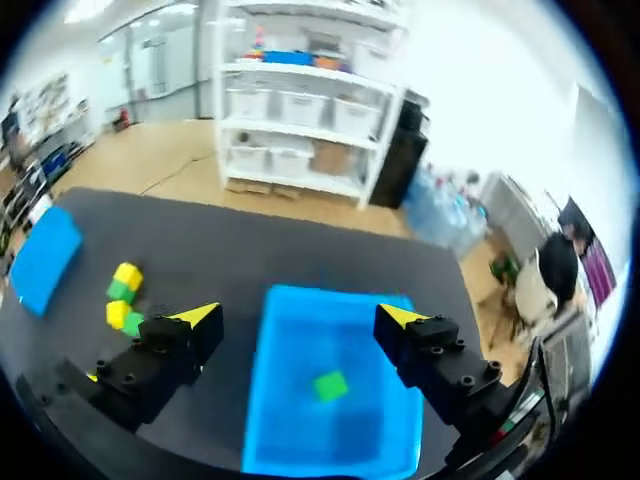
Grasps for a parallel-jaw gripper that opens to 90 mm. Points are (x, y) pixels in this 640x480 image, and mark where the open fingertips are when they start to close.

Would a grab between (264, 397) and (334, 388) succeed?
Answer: No

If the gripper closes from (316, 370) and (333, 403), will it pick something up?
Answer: Yes

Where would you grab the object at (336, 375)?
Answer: [[305, 395], [344, 376]]

